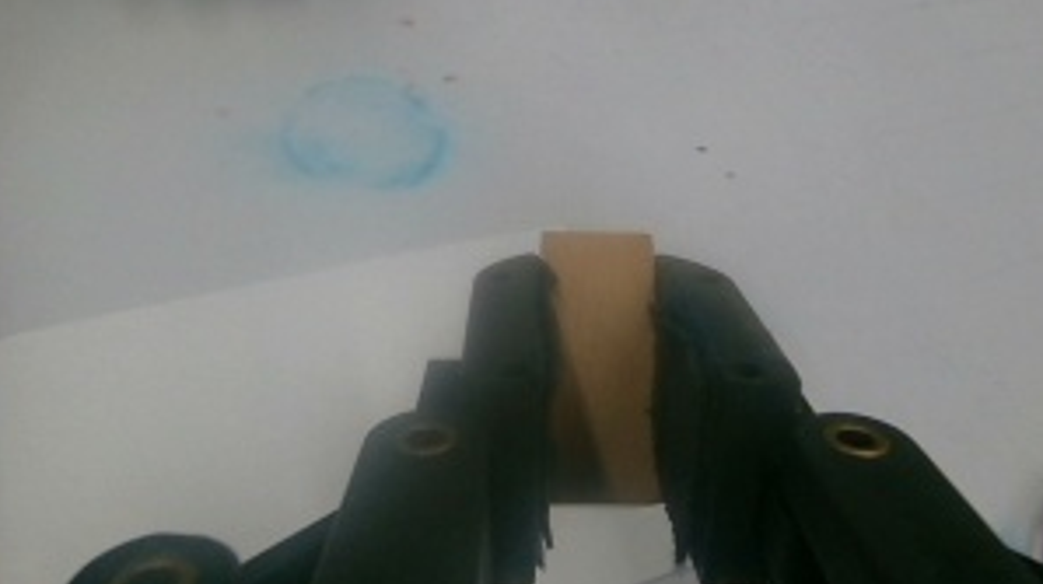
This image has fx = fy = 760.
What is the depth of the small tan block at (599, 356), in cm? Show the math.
Actual size ≈ 3.7 cm
Endpoints: (598, 231), (602, 501)
Size in pixels = √((602 − 598)² + (501 − 231)²) = 270 px
Distance from the camera = focal length × actual size ÷ size in pixels = 760 × 3.7 ÷ 270 = 10.4 cm
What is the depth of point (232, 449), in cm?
17.6
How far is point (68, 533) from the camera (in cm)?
16.1
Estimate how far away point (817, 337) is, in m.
0.217
